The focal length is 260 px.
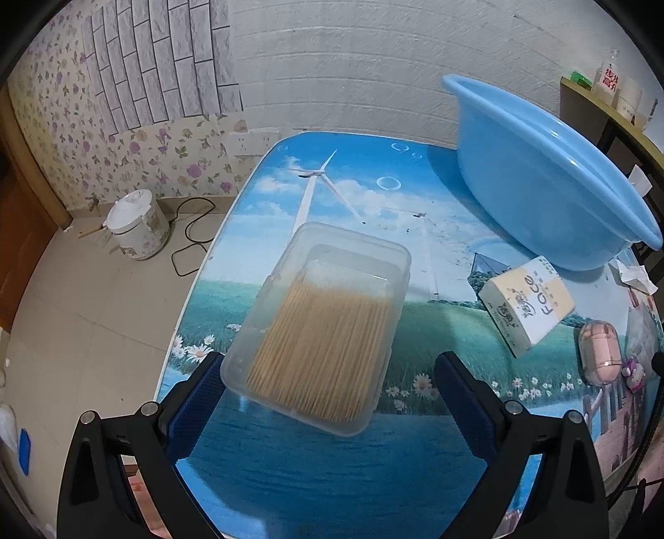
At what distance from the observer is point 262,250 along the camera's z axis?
0.160 meters

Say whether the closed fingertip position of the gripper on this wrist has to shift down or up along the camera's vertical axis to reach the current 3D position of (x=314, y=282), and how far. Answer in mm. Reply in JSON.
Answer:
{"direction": "up", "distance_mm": 34}

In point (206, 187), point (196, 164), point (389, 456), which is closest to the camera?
point (389, 456)

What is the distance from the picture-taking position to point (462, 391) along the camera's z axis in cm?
8.1

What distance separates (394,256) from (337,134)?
0.189 metres

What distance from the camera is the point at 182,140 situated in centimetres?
67.4

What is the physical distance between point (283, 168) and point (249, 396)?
0.629 feet

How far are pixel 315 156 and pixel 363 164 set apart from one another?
0.048 metres

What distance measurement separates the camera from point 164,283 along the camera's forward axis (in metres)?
0.783

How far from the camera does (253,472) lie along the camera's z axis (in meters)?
0.088

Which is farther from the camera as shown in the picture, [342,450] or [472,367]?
[472,367]

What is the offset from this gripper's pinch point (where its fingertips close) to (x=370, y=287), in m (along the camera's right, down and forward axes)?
(0.022, -0.031, 0.014)

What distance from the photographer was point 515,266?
6.08 inches

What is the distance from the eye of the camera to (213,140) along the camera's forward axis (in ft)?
2.244

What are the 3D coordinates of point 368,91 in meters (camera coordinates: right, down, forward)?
(0.095, -0.488, 0.517)

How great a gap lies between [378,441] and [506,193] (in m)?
0.174

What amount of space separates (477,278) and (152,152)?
1.087 metres

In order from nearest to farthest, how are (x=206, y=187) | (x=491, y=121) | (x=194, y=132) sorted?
1. (x=491, y=121)
2. (x=194, y=132)
3. (x=206, y=187)

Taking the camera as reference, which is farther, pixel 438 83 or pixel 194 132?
pixel 194 132

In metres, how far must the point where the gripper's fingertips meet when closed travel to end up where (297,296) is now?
0.032

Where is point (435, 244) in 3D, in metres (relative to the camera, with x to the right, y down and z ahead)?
(0.071, -0.025, 0.163)

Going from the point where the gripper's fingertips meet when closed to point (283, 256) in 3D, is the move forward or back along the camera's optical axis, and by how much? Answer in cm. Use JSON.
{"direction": "forward", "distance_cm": 2.6}

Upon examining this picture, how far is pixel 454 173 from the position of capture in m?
0.220

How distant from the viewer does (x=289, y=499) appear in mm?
81

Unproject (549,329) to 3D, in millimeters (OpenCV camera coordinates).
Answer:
(123, 27, 104)

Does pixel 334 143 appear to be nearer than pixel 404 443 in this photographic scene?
No

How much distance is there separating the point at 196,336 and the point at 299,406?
6.9cm
